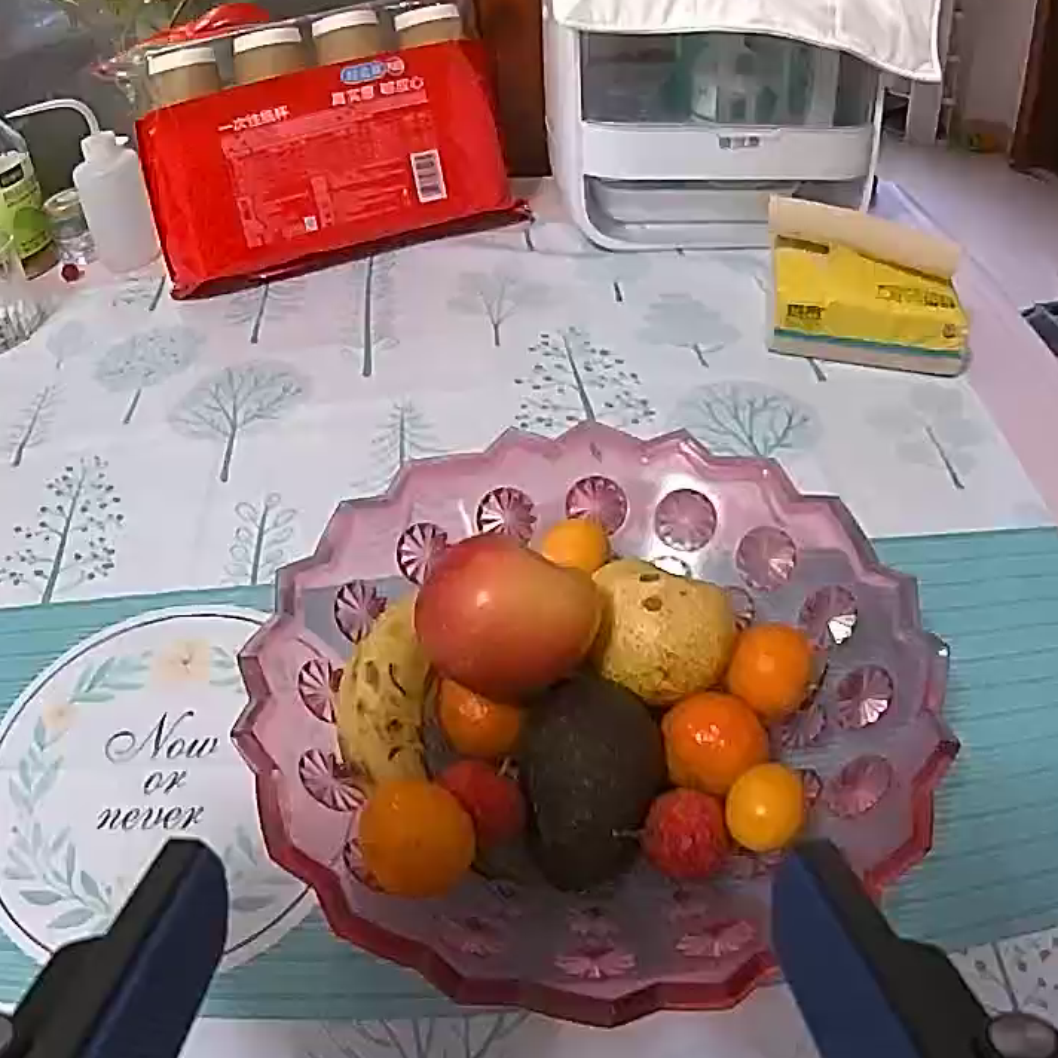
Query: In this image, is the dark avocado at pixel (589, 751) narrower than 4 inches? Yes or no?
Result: yes
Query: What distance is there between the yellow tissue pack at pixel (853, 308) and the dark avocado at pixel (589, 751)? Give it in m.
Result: It's about 0.378 metres.
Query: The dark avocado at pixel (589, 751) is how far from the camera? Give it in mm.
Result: I'd say 329 millimetres.
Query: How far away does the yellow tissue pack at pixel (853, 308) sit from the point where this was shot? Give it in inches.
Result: The yellow tissue pack at pixel (853, 308) sits about 21.1 inches away.
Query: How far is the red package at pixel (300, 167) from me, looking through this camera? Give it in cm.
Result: About 62.8 centimetres from the camera.
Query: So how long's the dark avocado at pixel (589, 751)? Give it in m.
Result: I'd say 0.078 metres.
